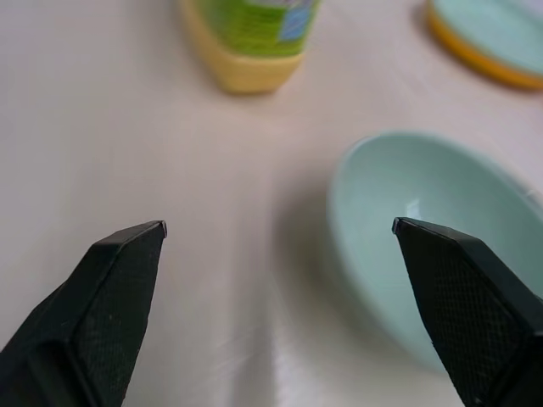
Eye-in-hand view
Query: Give the 3D distance separating the point at (248, 348) and the point at (232, 180). [centimetres]
Result: distance from the point at (248, 348) to the point at (232, 180) is roughly 9.4 centimeters
Query: Estimate the camera's range to the point at (278, 41). [centimetres]
Result: The depth at the point at (278, 41) is 19.8 centimeters.
Query: How far is the point at (248, 348) from where the picture was taken? [centimetres]
Result: In this image, the depth of the point at (248, 348) is roughly 15.6 centimeters.
Query: The point at (475, 286) is how far from the point at (210, 341)? [centimetres]
Result: The distance from the point at (210, 341) to the point at (475, 286) is 12.1 centimeters.
